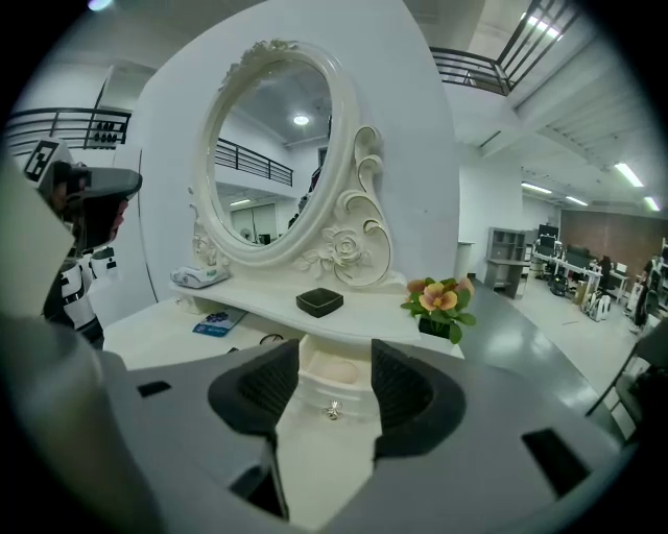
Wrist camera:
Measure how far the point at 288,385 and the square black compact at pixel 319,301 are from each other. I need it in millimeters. 170
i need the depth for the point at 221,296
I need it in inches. 12.6
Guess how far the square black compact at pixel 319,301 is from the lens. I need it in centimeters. 25.8
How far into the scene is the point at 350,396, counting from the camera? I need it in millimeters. 139
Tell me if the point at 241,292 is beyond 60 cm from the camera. No.
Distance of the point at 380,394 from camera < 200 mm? Yes.
